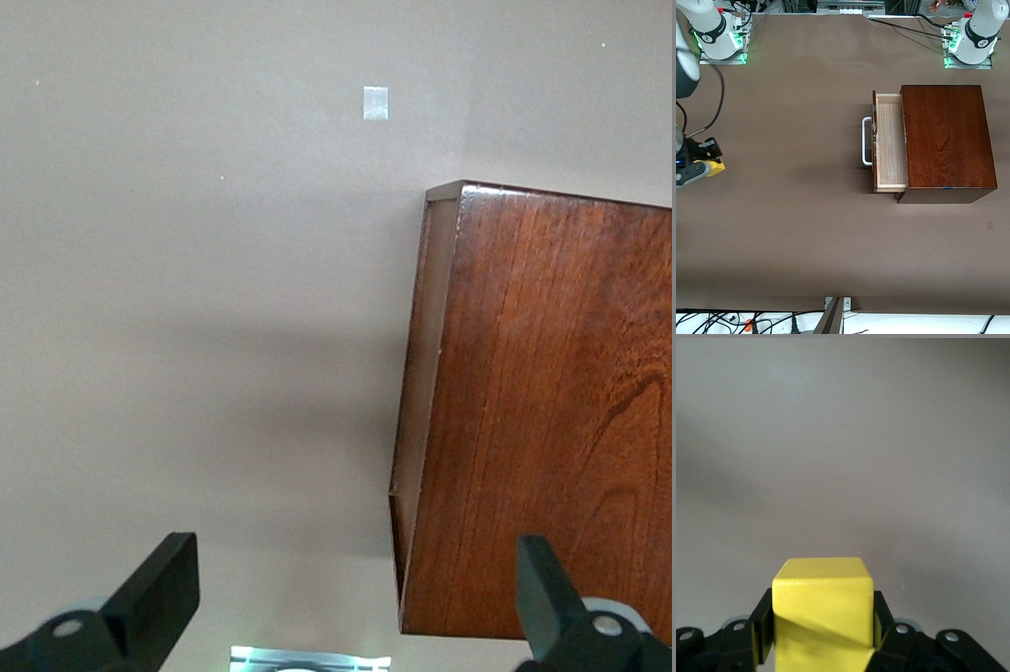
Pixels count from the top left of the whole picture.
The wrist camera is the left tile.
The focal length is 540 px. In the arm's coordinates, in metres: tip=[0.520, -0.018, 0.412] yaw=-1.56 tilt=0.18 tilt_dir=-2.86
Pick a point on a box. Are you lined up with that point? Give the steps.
Box: pixel (605, 422)
Spot straight below the gripper: (361, 299)
Gap right in the picture ≈ 0.173 m
Gap up in the picture ≈ -0.056 m
Picture right, in the arm's axes = (cos(yaw), sin(yaw)) = (cos(-1.56), sin(-1.56)) = (0.011, -1.000)
Picture up, in the arm's axes = (-sin(yaw), cos(yaw)) = (1.000, 0.011)
Move = gap right × picture right + gap up × picture up = 0.173 × (0.011, -1.000) + (-0.056) × (1.000, 0.011) = (-0.054, -0.174) m
New position = tip + move = (0.520, -0.018) + (-0.054, -0.174) = (0.466, -0.192) m
Distance to move = √((-0.054)² + (-0.174)²) = 0.182 m
Lined up (within 0.02 m)? 0.182 ≥ 0.02, so no
